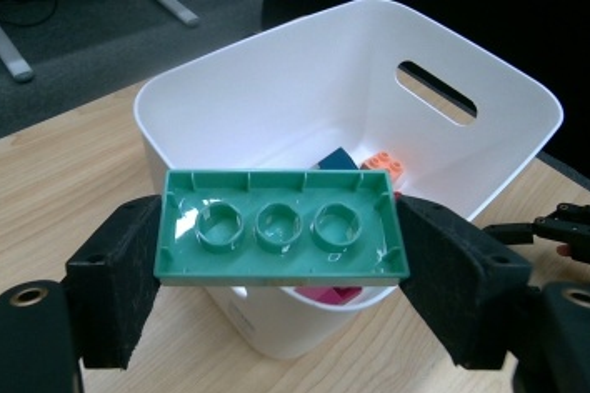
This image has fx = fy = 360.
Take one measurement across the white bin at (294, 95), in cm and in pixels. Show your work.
Real size ≈ 26.8 cm
Edge pixels: (149, 83), (560, 123)
Size in pixels = √((560 - 149)² + (123 - 83)²) = 413 px
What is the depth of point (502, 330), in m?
0.06
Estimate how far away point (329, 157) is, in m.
0.36
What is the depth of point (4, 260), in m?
0.30
